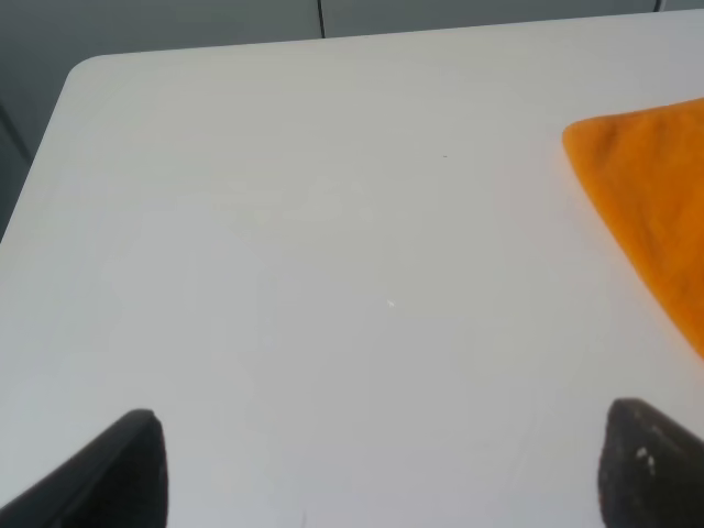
Depth-wise, how much farther is the spot at pixel (55,216) than the spot at pixel (647,358)?
Answer:
approx. 0.083 m
Depth-wise, how much farther is the spot at pixel (124,191) than the spot at pixel (584,306)?
Answer:
approx. 0.073 m
Depth-wise, how much farther is the spot at pixel (580,168) than the spot at pixel (180,334)?
Answer:
approx. 0.078 m
What is the depth value of the spot at pixel (108,307)?
Answer:
approx. 0.435 m
How distant is the spot at pixel (647,358) from the spot at pixel (55,216)?
Answer:
approx. 0.412 m
how far is the spot at pixel (584,306) from the spot at pixel (108,307) in real life
Answer:
approx. 0.307 m
